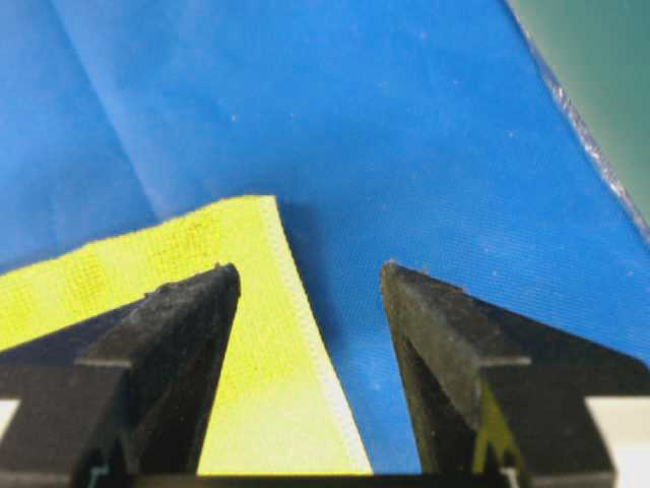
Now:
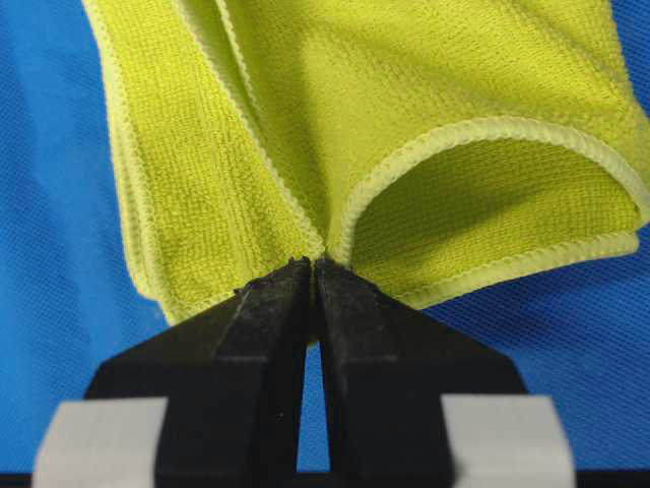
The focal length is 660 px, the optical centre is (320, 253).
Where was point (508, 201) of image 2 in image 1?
out of view
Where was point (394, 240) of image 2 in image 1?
out of view
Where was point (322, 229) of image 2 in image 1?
out of view
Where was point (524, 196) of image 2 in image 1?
out of view
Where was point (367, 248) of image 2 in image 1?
out of view
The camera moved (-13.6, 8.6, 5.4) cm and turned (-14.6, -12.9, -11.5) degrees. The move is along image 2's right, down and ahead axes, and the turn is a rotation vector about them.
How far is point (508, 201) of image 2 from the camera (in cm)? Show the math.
Match in image 1: out of view, so can't triangulate
Estimated depth ≈ 17.7 cm
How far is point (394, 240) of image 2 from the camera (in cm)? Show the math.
Match in image 1: out of view, so can't triangulate
Estimated depth ≈ 17.8 cm
